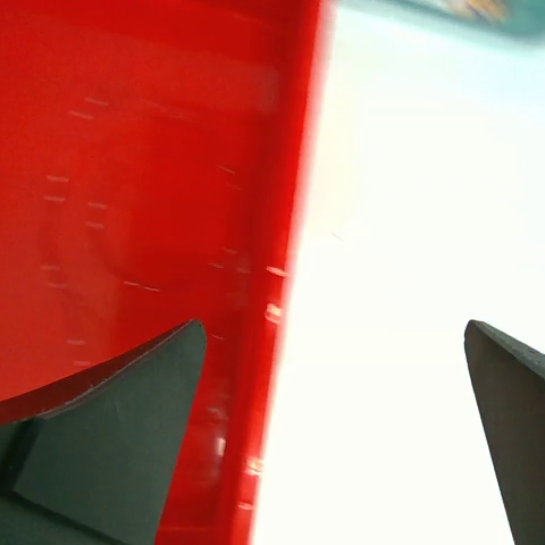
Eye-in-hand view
**Give the along-axis distance from the fingertip plane to the red tray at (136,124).**
0.209 m

**What is the lateral distance, with direction, from the gripper tips to the red tray?**
left 0.145 m

